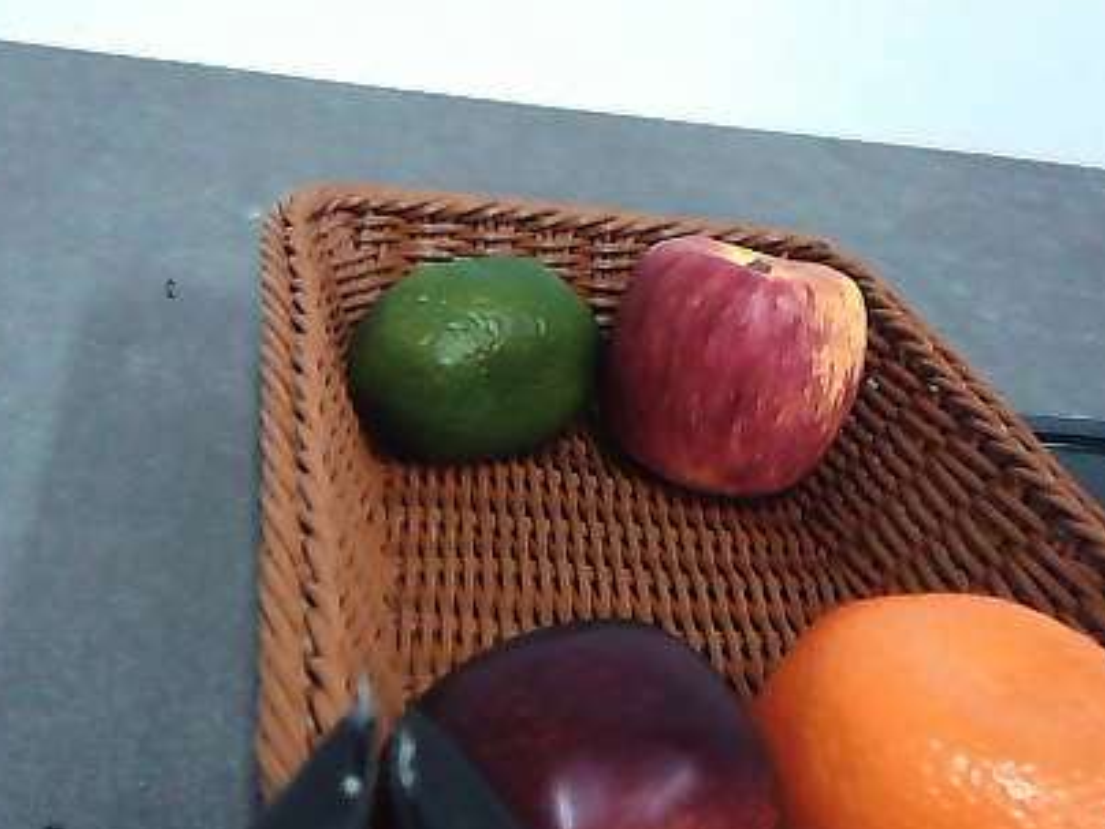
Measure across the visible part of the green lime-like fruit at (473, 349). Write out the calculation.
Real size ≈ 5.7 cm
Endpoints: (455, 258), (495, 457)
Apparent size = √((495 − 455)² + (457 − 258)²) = 203 px
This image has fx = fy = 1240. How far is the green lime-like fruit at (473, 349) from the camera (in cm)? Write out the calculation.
Distance = focal length × real size / apparent size = 1240 × 5.7 / 203 = 34.8 cm
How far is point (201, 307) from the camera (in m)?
0.456
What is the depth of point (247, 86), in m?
0.692
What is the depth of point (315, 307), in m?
0.322
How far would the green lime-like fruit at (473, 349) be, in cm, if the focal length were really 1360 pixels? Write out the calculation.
Distance = focal length × real size / apparent size = 1360 × 5.7 / 203 = 38.2 cm
